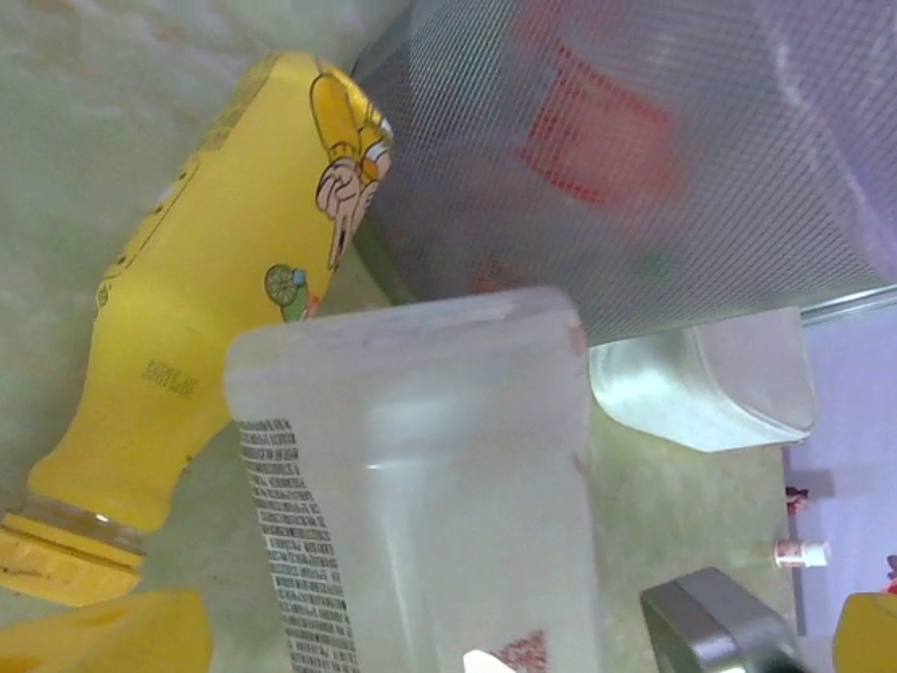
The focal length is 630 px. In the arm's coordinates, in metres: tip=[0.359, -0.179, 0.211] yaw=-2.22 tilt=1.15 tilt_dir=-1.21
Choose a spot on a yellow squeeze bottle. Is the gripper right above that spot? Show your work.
Yellow squeeze bottle: pixel (210, 338)
Going straight down, the gripper lands at: (87, 604)
Error right in the image ~ -0.003 m
Error up in the image ~ 0.080 m
Image right, in the arm's axes = (cos(yaw), sin(yaw)) = (cos(-2.22), sin(-2.22)) = (-0.605, -0.797)
Image up, in the arm's axes = (-sin(yaw), cos(yaw)) = (0.797, -0.605)
Move = error right * image right + error up * image up = -0.003 * (-0.605, -0.797) + 0.080 * (0.797, -0.605) = (0.066, -0.046) m
Goal = tip + move = (0.359, -0.179) + (0.066, -0.046) = (0.425, -0.225) m
Length of the move = sqrt(0.066**2 + (-0.046)**2) = 0.080 m
Lined up (within 0.02 m)? 0.080 >= 0.02, so no
